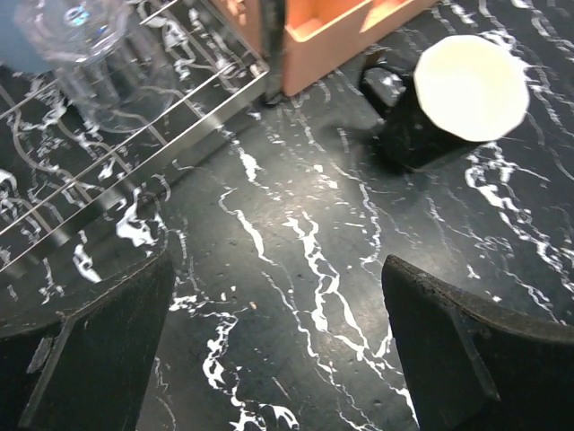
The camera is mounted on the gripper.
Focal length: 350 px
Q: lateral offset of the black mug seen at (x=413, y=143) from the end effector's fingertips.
0.110 m to the right
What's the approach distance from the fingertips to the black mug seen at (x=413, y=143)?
around 0.152 m
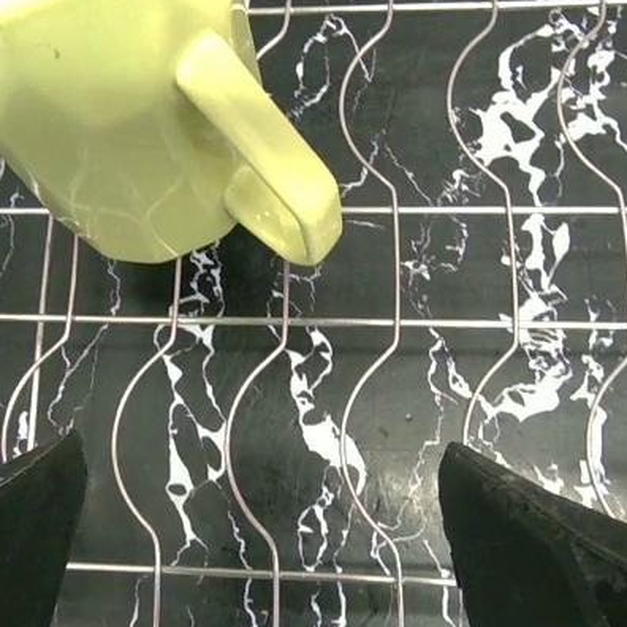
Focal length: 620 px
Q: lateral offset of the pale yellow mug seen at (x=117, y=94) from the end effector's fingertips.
0.031 m to the left
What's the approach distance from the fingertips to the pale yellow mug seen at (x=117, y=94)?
around 0.049 m
